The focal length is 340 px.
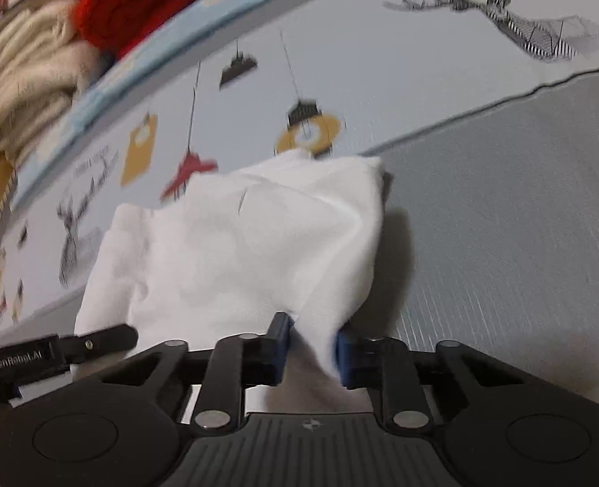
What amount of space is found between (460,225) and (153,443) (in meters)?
0.195

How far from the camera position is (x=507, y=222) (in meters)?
0.176

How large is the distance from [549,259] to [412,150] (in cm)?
12.2

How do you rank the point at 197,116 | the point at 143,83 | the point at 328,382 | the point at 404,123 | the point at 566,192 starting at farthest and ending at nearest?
1. the point at 143,83
2. the point at 197,116
3. the point at 404,123
4. the point at 566,192
5. the point at 328,382

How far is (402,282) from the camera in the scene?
0.195 meters

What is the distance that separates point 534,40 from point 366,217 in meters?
0.259

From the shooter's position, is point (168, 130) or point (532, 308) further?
point (168, 130)

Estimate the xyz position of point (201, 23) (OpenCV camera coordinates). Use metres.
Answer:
(-0.186, -0.405, 0.510)

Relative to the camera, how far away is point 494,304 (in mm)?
163

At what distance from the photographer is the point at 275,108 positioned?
32.0cm

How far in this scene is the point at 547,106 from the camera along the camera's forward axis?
187 mm

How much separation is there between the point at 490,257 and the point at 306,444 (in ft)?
0.547

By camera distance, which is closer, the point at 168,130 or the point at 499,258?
the point at 499,258

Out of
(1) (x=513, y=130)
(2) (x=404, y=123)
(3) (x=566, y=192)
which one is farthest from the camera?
(2) (x=404, y=123)

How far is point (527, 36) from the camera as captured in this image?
0.709 feet

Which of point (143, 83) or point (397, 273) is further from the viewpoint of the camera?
point (143, 83)

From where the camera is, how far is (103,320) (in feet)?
0.697

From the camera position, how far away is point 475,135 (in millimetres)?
208

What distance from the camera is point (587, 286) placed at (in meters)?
0.137

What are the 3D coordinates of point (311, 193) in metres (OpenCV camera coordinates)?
(0.006, -0.025, 0.172)

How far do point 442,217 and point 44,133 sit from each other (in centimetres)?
106.9

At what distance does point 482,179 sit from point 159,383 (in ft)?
0.689

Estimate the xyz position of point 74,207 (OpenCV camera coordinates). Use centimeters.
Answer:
(-38.1, -6.1, 47.6)
